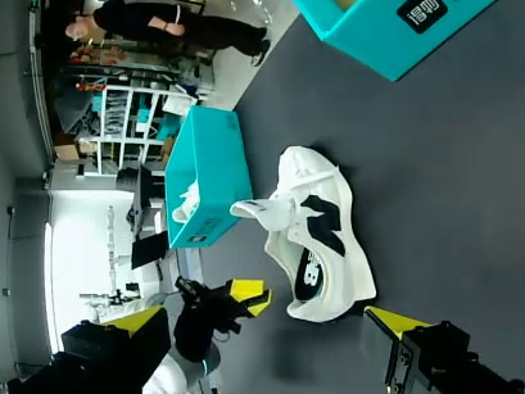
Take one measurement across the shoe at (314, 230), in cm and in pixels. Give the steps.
Actual size ≈ 13.8 cm
Edges: (271, 256), (351, 210)
Size in pixels = √((351 - 271)² + (256 - 210)²) = 92 px
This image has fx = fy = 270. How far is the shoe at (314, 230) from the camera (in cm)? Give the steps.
Depth = focal length × actual size / size in pixels = 270 × 13.8 / 92 = 40.5 cm
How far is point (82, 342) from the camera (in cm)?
6.2
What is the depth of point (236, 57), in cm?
262.2
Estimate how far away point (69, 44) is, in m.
2.75
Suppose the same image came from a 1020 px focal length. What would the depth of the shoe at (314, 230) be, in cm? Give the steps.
Depth = focal length × actual size / size in pixels = 1020 × 13.8 / 92 = 153.0 cm
